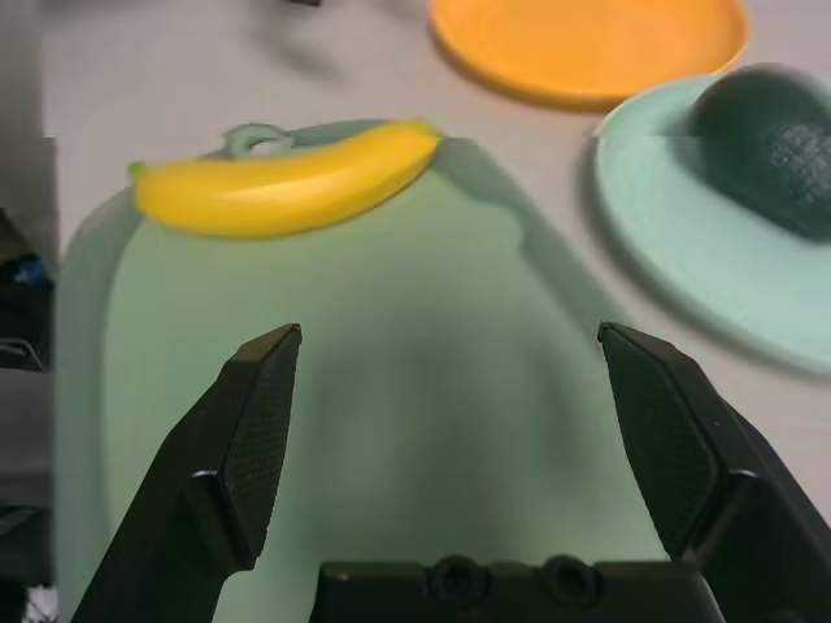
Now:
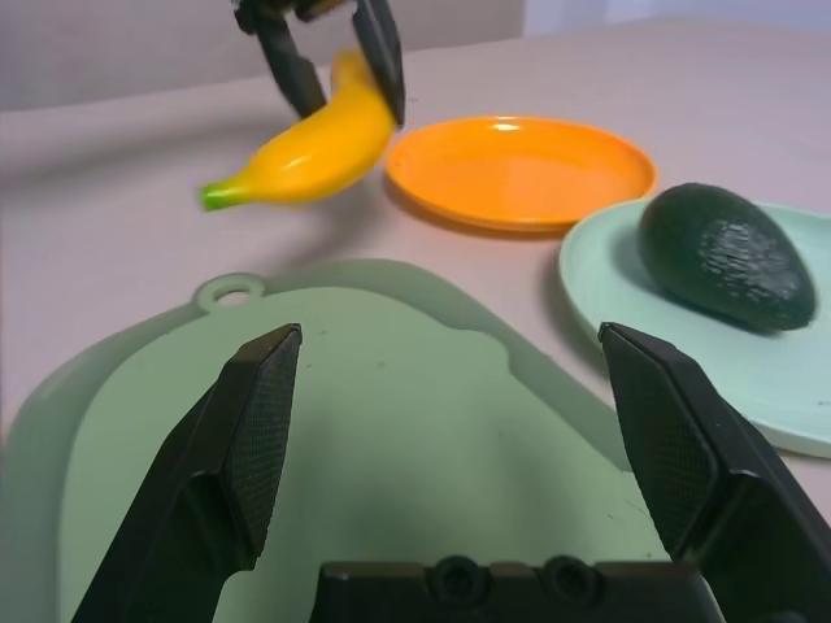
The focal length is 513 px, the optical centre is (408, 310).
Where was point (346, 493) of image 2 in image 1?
[339, 350]
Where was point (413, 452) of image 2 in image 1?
[407, 321]
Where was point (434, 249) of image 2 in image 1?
[470, 114]
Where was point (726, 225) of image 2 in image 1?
[788, 124]
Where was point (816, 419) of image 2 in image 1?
[816, 342]
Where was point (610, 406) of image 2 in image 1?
[609, 302]
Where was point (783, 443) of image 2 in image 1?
[771, 361]
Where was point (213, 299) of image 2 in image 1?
[246, 147]
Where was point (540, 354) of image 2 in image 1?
[553, 241]
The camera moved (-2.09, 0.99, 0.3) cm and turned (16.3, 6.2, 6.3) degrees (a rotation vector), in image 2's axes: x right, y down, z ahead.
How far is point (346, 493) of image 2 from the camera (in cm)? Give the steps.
Same point in image 1: (339, 350)
Lens distortion: small
Without the rotation = (339, 350) rotated by (-16.3, -6.2, -6.3) degrees = (288, 518)
Disparity in x = 288 - 346 = -58 px
Pixels from centre = 288 - 408 = -120 px
Depth = (focal length * move right - pixels from centre * move ahead) / disparity = (513 * (-2.09) - (-120) * 0.3) / (-58) = (-1072.17 - (-36)) / (-58) = -1036.17 / (-58) = 17.9 cm
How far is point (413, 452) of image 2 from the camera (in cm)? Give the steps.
Same point in image 1: (407, 321)
Lens distortion: small
Without the rotation = (407, 321) rotated by (-16.3, -6.2, -6.3) degrees = (359, 476)
Disparity in x = 359 - 413 = -54 px
Pixels from centre = 359 - 408 = -49 px
Depth = (focal length * move right - pixels from centre * move ahead) / disparity = (513 * (-2.09) - (-49) * 0.3) / (-54) = (-1072.17 - (-14.7)) / (-54) = -1057.47 / (-54) = 19.6 cm
